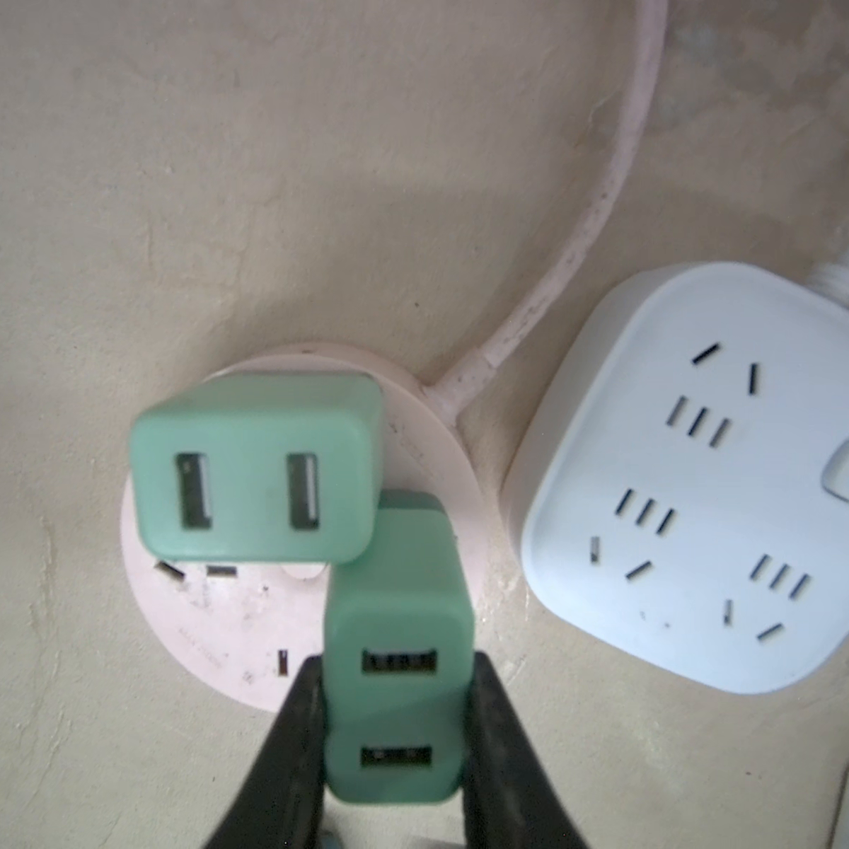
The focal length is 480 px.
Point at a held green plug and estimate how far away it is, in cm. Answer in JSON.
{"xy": [395, 662], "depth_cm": 8.0}
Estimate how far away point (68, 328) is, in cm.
14.7
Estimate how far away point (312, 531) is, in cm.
8.0
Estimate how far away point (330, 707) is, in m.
0.080
